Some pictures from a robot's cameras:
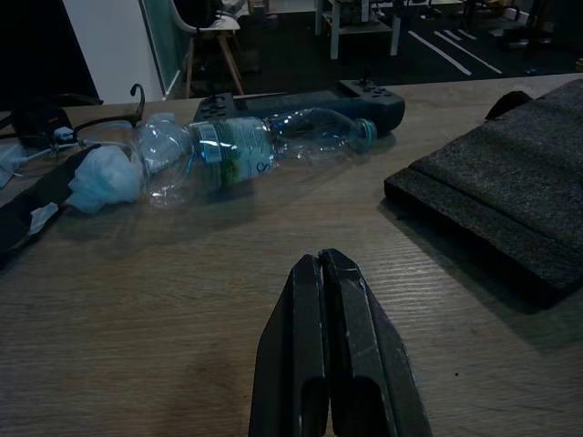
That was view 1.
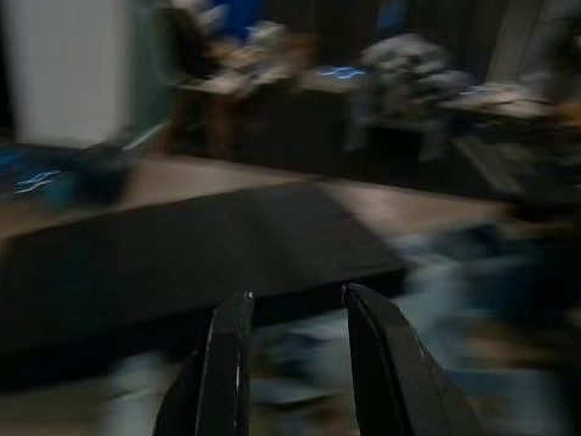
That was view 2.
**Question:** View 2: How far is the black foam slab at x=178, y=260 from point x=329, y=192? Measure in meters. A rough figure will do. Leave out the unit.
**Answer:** 0.13

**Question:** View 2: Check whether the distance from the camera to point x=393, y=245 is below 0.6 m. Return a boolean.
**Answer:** true

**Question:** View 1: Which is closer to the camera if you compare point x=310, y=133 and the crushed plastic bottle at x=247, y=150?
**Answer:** crushed plastic bottle at x=247, y=150

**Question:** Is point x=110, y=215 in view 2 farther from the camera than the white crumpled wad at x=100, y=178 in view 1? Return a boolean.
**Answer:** true

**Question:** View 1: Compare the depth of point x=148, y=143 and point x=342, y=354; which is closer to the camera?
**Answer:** point x=342, y=354

